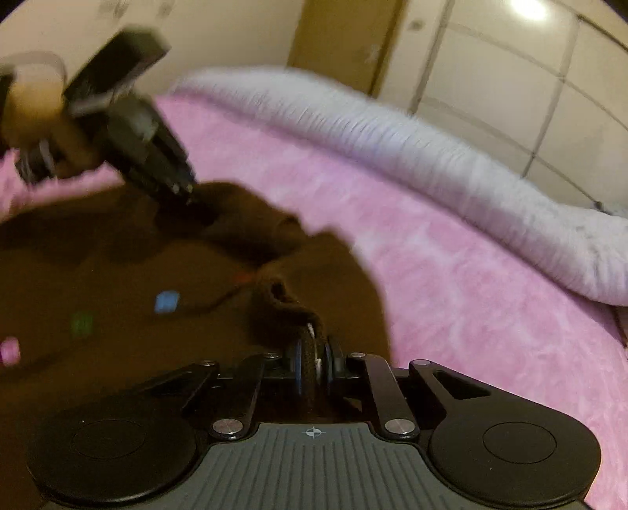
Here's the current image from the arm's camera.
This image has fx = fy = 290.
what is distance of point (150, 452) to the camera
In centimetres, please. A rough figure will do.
Roughly 4 centimetres from the viewpoint.
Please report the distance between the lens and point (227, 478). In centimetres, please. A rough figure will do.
Approximately 4 centimetres.
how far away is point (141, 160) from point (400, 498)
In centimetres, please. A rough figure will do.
Around 29 centimetres, point to point.
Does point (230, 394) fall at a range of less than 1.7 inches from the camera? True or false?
False
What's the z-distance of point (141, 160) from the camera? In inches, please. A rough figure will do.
It's about 8 inches away.
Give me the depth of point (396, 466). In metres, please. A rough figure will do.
0.05 metres from the camera.
